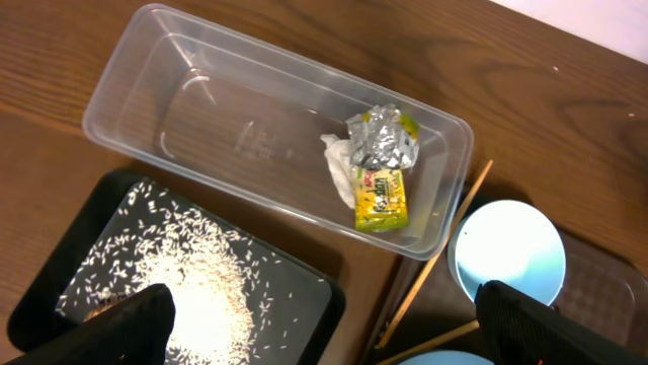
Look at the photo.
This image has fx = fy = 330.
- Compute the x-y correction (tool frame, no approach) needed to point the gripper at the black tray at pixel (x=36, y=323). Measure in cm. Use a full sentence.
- To face the black tray at pixel (x=36, y=323) head-on, the hand should translate 28.3 centimetres to the left and 19.2 centimetres down.
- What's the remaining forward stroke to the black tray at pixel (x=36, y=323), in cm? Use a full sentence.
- Measured along the approach axis, the fingertips are short of the black tray at pixel (x=36, y=323) by 15.4 centimetres.
